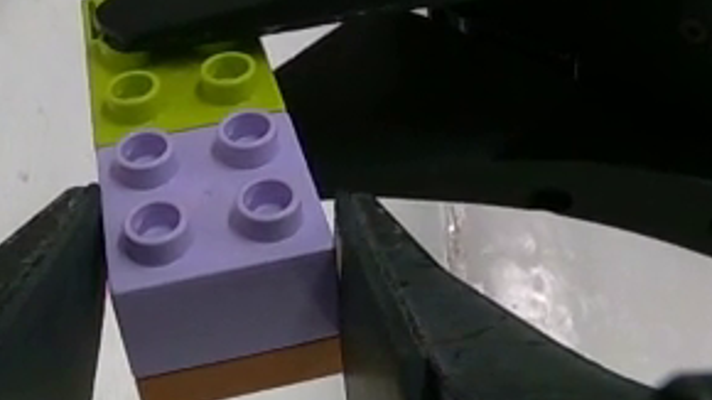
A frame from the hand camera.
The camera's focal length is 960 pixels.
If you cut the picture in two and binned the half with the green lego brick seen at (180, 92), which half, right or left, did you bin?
left
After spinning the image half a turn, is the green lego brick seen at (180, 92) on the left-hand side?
no
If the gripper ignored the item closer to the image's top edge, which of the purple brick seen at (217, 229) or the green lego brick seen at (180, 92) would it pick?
the purple brick
